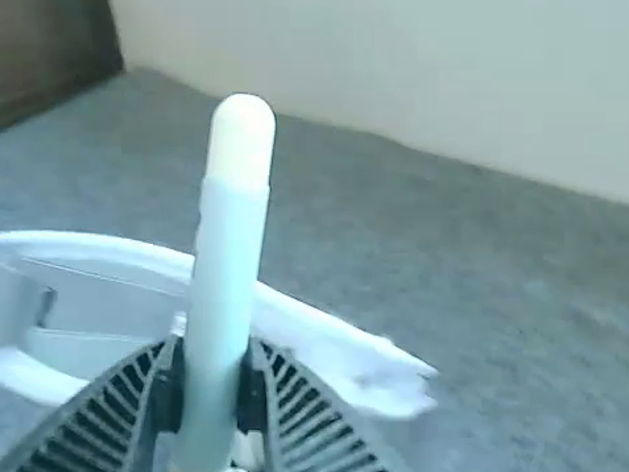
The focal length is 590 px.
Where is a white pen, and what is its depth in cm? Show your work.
Pixel: (230, 226)
Endpoints: (186, 322), (250, 330)
Apparent size = √((250 − 186)² + (330 − 322)²) = 64 px
Actual size ≈ 1.3 cm
Depth = focal length × actual size ÷ apparent size = 590 × 1.3 ÷ 64 = 12.0 cm
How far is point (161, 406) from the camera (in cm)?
11.5
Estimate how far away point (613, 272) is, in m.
0.381
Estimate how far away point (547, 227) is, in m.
0.424
